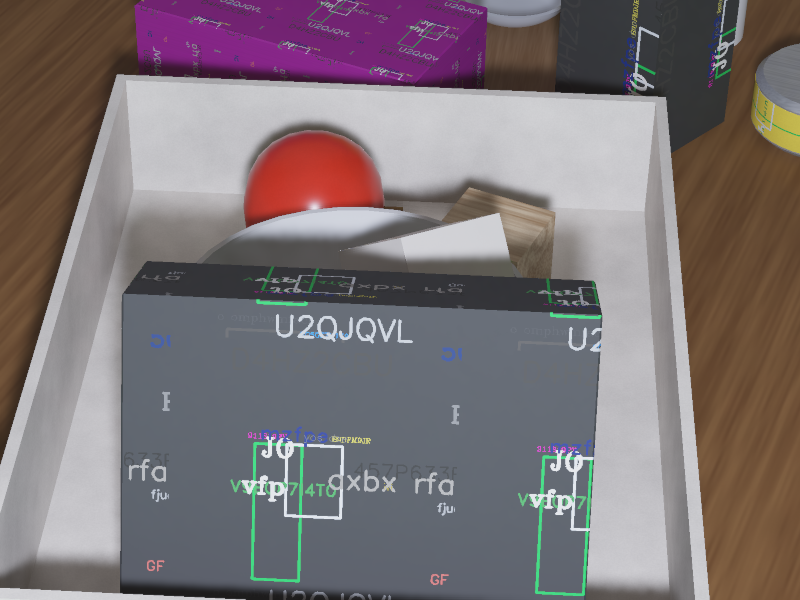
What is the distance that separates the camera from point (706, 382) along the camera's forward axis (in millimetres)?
1097

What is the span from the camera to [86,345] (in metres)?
1.091

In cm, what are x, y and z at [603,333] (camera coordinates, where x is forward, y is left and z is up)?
(112.3, -10.6, -1.7)

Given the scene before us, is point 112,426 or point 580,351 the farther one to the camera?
point 112,426

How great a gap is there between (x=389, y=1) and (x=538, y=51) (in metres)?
0.123

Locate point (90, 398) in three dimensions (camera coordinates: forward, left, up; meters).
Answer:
(1.074, 0.154, -0.049)

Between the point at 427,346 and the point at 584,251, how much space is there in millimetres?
320

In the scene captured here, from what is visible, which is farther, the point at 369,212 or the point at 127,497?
the point at 369,212

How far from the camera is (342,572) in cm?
90.0

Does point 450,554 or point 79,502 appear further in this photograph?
point 79,502

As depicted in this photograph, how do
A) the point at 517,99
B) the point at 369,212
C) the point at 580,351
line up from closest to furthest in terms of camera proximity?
the point at 580,351 → the point at 369,212 → the point at 517,99

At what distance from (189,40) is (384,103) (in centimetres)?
15.1

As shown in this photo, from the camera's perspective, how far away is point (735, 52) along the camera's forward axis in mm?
1357

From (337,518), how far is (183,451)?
0.070 metres

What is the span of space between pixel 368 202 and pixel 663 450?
0.205 meters

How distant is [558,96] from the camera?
1.171 m

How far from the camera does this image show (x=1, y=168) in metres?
1.241

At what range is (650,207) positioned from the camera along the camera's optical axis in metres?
1.171

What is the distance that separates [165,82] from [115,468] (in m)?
0.245

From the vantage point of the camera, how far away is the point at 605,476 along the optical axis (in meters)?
1.035

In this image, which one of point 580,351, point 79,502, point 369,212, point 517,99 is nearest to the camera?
point 580,351

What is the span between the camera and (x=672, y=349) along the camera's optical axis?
39.80 inches

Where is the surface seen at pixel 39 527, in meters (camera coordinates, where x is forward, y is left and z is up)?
(0.989, 0.165, -0.104)
